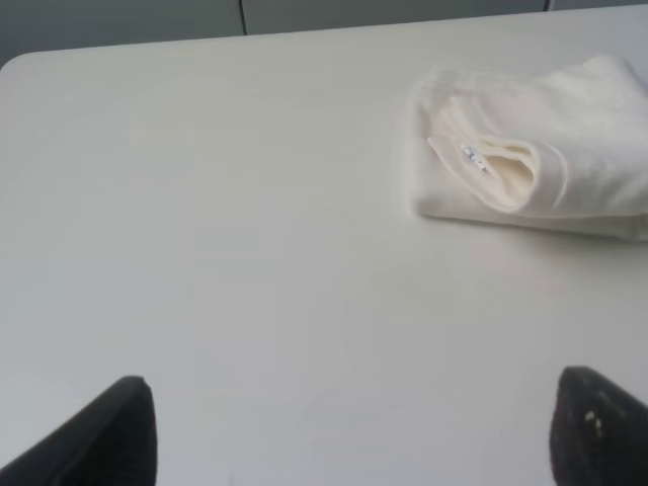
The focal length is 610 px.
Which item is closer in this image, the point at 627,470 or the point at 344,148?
the point at 627,470

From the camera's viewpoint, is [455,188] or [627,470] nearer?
[627,470]

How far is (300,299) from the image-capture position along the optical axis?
443 millimetres

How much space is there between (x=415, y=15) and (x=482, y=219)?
13.61 inches

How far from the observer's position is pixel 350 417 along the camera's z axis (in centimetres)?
38.3

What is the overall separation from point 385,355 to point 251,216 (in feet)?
0.536

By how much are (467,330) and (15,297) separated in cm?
32.5

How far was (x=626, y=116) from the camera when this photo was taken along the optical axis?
49.0 cm

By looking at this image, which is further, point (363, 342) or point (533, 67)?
point (533, 67)

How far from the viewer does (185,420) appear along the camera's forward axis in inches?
15.19

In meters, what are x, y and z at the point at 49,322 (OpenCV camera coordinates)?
(-0.193, 0.058, 0.438)

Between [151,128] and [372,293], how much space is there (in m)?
0.274

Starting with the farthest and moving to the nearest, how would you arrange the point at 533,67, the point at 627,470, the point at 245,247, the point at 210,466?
the point at 533,67, the point at 245,247, the point at 210,466, the point at 627,470

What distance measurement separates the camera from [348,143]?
0.550 meters

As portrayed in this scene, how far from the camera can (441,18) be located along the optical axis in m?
0.725

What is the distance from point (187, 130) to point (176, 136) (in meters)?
0.012

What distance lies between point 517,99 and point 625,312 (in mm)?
221

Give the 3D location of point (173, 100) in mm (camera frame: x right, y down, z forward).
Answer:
(-145, -135, 600)

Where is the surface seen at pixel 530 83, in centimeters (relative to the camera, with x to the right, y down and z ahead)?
(18.9, -14.3, 56.9)

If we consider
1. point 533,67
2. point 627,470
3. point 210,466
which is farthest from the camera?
point 533,67

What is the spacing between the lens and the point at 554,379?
39.7cm

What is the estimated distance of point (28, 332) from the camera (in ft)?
1.420

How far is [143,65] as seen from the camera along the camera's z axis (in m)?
0.641
